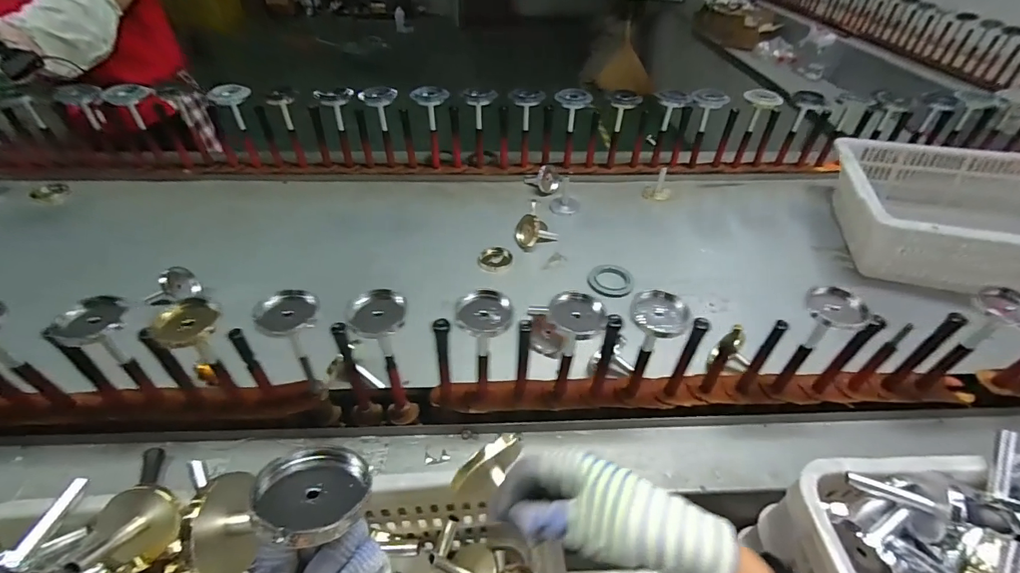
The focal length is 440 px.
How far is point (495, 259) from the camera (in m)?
0.84
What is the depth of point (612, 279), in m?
0.81
